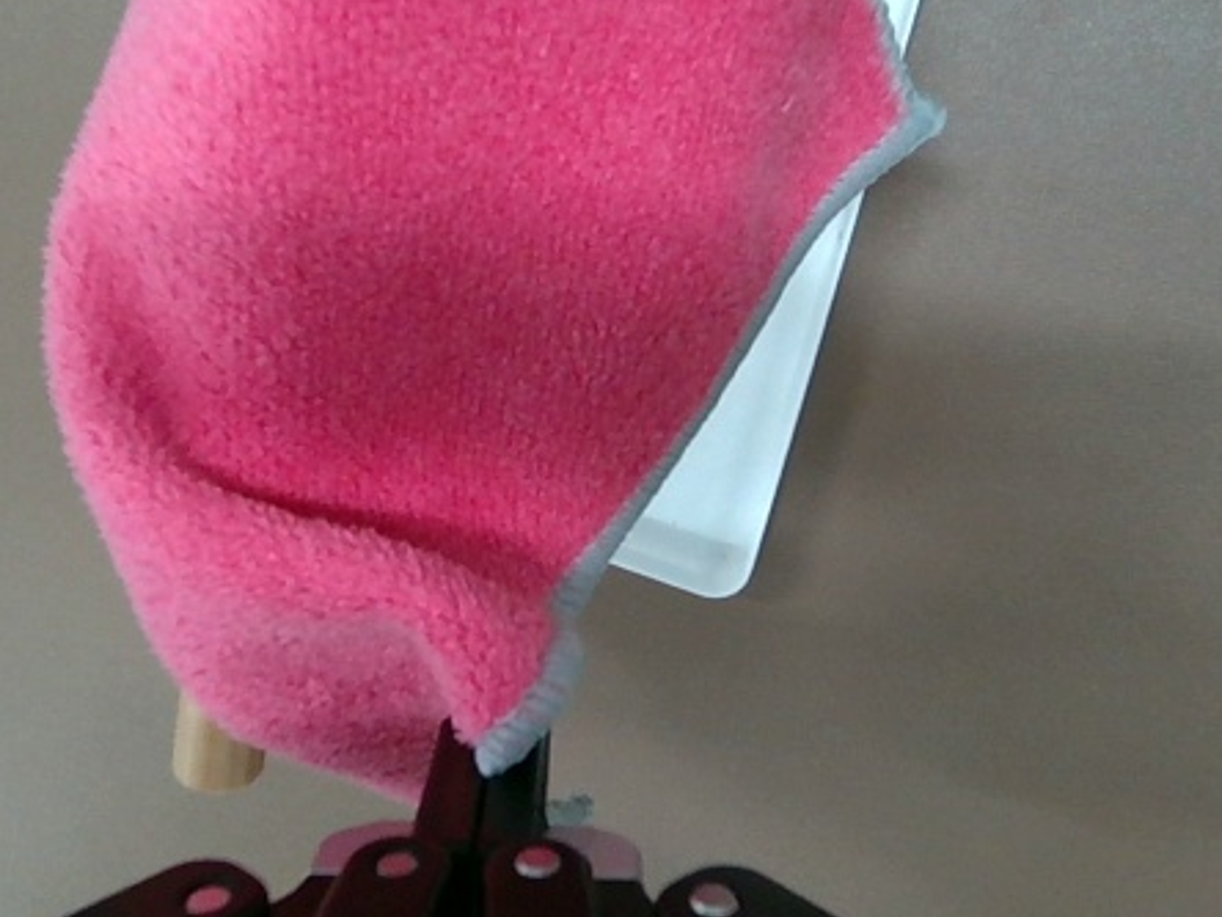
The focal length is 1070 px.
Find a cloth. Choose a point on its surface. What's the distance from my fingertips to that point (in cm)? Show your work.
Where the fingertips would meet: pixel (492, 782), depth: about 16.4 cm
Cloth: pixel (469, 202), depth: about 13.5 cm
Forward = object depth - fingertip depth = 13.5 - 16.4 = -2.9 cm
Right of the fingertips: about -0.1 cm
Down from the fingertips: about -8.4 cm
Total distance = sqrt(forward^2 + right^2 + down^2) = sqrt((-2.9)^2 + (-0.1)^2 + (-8.4)^2) = 8.9 cm
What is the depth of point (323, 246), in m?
0.129
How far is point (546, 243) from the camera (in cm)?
14.0
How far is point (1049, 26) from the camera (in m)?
0.226
